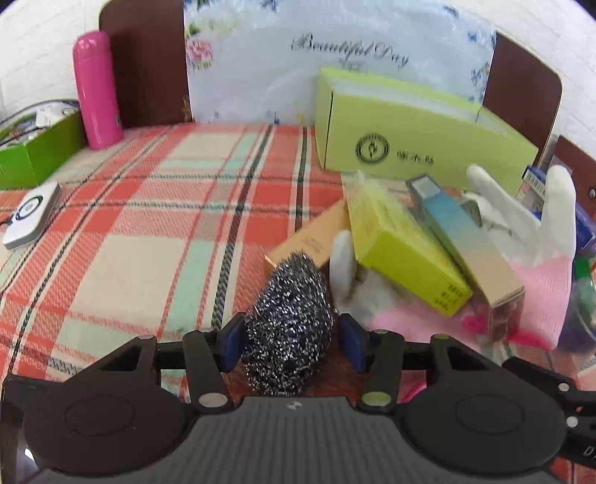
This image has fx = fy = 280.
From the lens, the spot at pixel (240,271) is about 0.187 metres away.
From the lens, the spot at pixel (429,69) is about 0.317 metres away.
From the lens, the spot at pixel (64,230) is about 0.197 metres away.
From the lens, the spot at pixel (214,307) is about 0.166 metres away.
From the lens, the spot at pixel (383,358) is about 0.081 metres away.
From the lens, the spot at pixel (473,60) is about 0.291 metres away.
